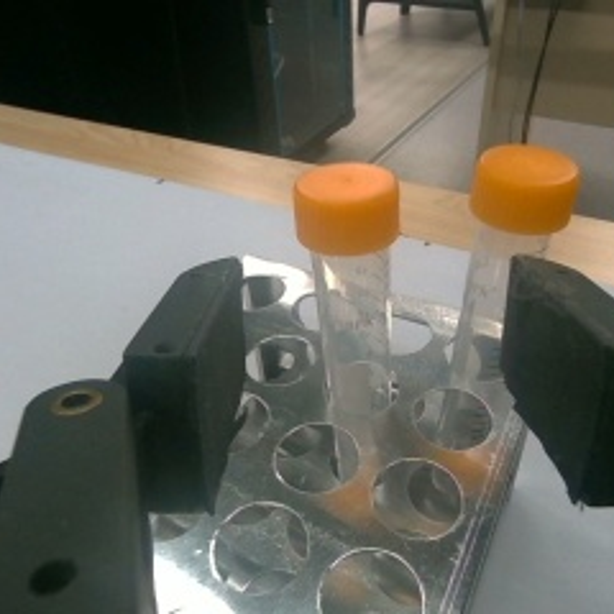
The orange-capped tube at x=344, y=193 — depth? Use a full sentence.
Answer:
The z-distance from the camera to the orange-capped tube at x=344, y=193 is 10.5 cm.
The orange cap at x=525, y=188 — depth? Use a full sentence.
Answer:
The z-distance from the camera to the orange cap at x=525, y=188 is 10.9 cm.
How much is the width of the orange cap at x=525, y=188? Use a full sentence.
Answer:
A gripper closing on the orange cap at x=525, y=188 needs an opening of about 2.0 cm.
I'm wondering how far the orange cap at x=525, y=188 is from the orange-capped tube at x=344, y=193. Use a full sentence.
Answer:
The segment joining the orange-capped tube at x=344, y=193 and the orange cap at x=525, y=188 has a length of 3.6 cm.
